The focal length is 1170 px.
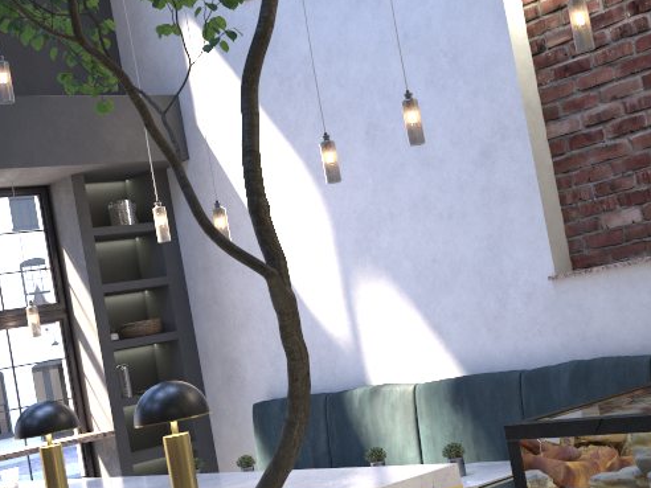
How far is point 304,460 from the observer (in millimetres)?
7866

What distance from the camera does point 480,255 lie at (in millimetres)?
6678

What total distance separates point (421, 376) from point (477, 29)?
213cm

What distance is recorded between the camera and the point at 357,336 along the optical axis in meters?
7.62

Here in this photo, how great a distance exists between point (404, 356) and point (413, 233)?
0.79 m

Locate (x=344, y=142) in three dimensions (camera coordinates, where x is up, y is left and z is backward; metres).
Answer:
(0.65, -0.13, -7.54)

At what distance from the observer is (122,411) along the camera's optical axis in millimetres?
8689

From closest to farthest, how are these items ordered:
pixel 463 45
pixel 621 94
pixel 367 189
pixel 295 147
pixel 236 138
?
1. pixel 621 94
2. pixel 463 45
3. pixel 367 189
4. pixel 295 147
5. pixel 236 138

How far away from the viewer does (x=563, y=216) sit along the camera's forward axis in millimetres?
6366

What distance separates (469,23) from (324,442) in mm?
2892

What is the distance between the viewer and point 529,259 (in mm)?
6389

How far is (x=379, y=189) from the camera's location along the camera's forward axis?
7.32m

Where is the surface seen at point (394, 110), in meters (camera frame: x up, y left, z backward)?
(0.81, -0.43, -7.14)

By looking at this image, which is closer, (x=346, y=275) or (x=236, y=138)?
(x=346, y=275)

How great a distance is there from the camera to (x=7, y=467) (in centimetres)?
854

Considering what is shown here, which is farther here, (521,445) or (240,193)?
(240,193)

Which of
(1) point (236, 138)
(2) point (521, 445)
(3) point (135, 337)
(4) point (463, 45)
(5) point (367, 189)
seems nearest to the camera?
(2) point (521, 445)

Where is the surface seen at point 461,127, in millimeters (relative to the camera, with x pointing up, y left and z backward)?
(669, -781, -6711)

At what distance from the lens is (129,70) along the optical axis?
31.4 ft

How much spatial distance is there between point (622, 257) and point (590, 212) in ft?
1.02

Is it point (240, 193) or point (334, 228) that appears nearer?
point (334, 228)

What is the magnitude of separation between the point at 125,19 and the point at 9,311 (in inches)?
99.2

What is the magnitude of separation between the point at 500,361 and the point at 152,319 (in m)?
3.59
